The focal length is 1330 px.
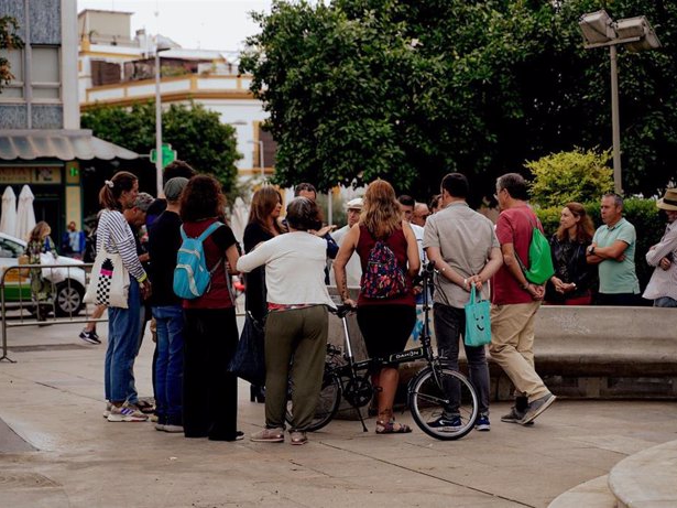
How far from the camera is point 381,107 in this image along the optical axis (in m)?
35.4

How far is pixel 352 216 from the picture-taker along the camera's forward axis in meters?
12.2

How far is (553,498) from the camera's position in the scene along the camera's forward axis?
7.54 m

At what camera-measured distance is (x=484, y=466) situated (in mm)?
8552

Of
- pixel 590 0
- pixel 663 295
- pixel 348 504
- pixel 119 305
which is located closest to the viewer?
pixel 348 504

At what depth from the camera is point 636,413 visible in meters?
11.0

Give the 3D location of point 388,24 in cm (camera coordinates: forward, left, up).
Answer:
(3687, -137, 634)

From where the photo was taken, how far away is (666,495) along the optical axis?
21.3 ft

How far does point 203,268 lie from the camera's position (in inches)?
379

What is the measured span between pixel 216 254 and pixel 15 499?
109 inches

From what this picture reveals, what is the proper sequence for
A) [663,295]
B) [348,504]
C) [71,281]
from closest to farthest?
[348,504], [663,295], [71,281]

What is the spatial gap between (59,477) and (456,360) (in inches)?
127

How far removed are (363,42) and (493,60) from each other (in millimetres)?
3513

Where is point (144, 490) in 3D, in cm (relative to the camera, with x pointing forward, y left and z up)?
(780, 113, -139)

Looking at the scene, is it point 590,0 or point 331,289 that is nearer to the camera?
point 331,289

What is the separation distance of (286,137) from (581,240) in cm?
2496

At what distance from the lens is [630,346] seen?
11.8m

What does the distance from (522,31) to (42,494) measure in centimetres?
2928

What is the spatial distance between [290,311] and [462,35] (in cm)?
2874

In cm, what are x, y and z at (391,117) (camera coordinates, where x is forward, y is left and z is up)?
(3556, -141, 365)

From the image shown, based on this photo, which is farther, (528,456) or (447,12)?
(447,12)

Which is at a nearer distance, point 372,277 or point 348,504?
point 348,504

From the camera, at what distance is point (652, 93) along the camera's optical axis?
105 ft
